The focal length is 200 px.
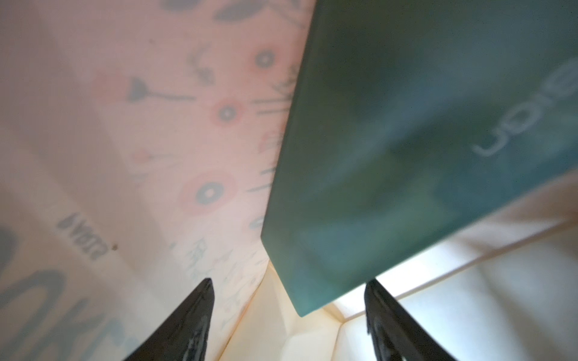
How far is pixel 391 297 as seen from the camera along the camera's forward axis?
0.259ft

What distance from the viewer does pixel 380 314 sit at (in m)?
0.079

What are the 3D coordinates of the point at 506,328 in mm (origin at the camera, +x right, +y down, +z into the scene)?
(126, 81, 115)

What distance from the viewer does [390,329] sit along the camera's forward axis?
0.240 feet

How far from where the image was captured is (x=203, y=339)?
85mm

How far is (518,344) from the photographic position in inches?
4.32

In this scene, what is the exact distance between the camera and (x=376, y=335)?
84 millimetres

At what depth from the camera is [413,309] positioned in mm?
177

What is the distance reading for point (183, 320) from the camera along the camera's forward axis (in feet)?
0.229

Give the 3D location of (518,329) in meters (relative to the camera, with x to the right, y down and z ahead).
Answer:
(0.127, 0.078, 0.110)

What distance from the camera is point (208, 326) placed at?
0.295 feet
